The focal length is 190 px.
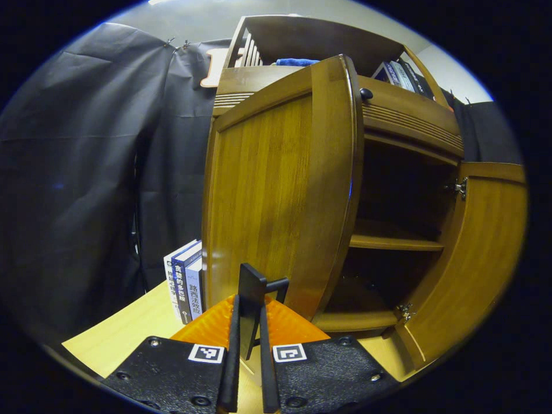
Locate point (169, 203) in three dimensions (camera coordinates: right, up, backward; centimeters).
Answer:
(-43.5, 1.7, -67.4)

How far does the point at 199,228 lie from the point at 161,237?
17.8 cm

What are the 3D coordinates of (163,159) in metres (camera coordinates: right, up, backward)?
(-0.442, 0.222, -0.624)

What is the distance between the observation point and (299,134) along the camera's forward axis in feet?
0.496

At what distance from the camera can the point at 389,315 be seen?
1.342 feet

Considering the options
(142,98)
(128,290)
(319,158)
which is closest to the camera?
(319,158)

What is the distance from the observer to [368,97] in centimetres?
24.6

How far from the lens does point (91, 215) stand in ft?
1.209

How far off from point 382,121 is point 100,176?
753 millimetres

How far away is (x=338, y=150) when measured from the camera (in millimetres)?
115

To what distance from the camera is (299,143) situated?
0.501 ft

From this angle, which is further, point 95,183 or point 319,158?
point 95,183

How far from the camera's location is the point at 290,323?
0.090 m

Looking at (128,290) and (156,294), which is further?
(128,290)

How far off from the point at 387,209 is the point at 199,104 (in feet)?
2.842

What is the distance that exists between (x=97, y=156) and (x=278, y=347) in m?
0.682

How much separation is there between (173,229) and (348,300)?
75.4 centimetres

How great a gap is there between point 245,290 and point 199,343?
0.060 metres

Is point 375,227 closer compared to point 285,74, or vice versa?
point 285,74

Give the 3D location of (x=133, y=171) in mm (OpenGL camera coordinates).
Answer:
(-510, 152, -519)

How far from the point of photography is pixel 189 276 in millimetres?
360

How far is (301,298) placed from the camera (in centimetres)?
13.7

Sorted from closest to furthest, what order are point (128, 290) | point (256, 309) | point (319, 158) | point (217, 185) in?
1. point (256, 309)
2. point (319, 158)
3. point (217, 185)
4. point (128, 290)
